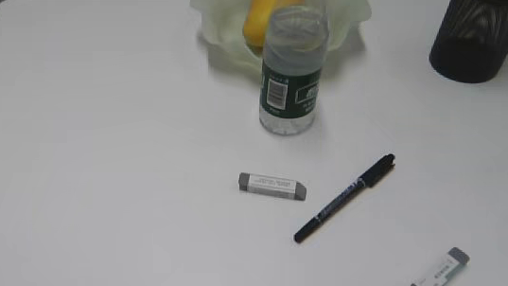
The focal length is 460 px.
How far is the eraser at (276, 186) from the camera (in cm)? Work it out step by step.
True size ≈ 6.5 cm
Opposite edges: (238, 181), (306, 191)
Size in the image = sqrt((306 - 238)^2 + (191 - 181)^2) = 69 px
Distance from the camera = focal length * true size / size in the image = 460 * 6.5 / 69 = 43.3 cm
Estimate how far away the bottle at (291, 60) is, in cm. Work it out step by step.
True size ≈ 5.5 cm
Opposite edges: (263, 55), (321, 66)
Size in the image = sqrt((321 - 263)^2 + (66 - 55)^2) = 59 px
Distance from the camera = focal length * true size / size in the image = 460 * 5.5 / 59 = 42.9 cm
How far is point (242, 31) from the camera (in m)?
0.566
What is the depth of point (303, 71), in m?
0.429
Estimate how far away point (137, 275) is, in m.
0.400
